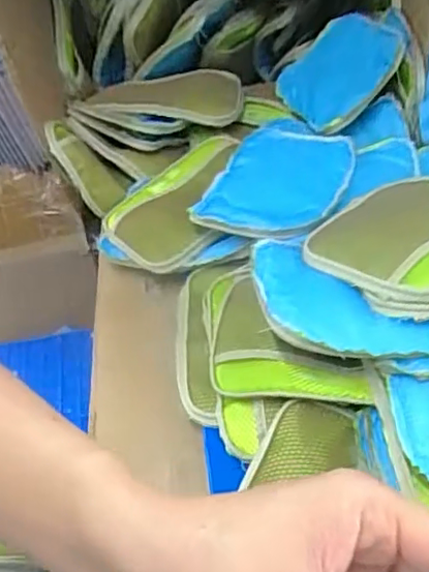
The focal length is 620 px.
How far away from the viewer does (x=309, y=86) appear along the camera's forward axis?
0.819 m

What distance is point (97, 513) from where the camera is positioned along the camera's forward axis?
240mm

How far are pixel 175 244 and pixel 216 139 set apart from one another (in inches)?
6.33

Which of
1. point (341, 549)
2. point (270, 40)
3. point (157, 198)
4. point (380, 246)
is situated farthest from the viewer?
point (270, 40)

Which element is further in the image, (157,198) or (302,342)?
(157,198)

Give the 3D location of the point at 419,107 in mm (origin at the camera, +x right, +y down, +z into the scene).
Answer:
(221, -191, 667)

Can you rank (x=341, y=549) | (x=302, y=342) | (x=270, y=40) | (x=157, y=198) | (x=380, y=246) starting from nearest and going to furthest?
(x=341, y=549) < (x=302, y=342) < (x=380, y=246) < (x=157, y=198) < (x=270, y=40)

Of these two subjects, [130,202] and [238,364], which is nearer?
[238,364]

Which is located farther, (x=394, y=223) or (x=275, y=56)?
(x=275, y=56)

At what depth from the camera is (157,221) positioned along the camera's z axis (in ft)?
2.214

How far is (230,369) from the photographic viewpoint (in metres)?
0.476

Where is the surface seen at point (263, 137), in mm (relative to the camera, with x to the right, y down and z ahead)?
(57, -168, 714)

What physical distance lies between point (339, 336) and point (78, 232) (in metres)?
0.654

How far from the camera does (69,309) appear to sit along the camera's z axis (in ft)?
3.492

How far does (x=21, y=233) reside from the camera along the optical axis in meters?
0.984

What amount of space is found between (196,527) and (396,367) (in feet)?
0.790

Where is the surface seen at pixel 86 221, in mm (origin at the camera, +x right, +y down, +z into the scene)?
(-196, -96, 976)

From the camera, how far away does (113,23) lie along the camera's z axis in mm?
838

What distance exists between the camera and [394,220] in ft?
1.738

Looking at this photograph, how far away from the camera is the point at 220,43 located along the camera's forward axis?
2.779ft

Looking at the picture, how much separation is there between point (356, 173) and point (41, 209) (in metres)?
0.522

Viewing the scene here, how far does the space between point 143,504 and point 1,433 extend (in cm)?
9.8
